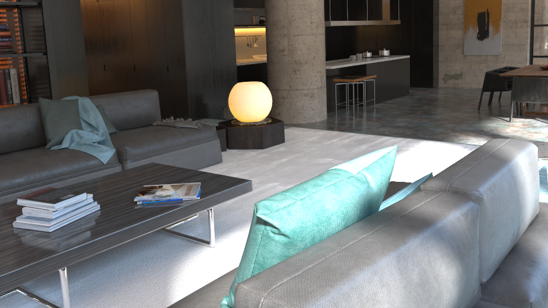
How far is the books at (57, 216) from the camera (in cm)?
255.5
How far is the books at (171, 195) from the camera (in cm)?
286.3
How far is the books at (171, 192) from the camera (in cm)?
286.5
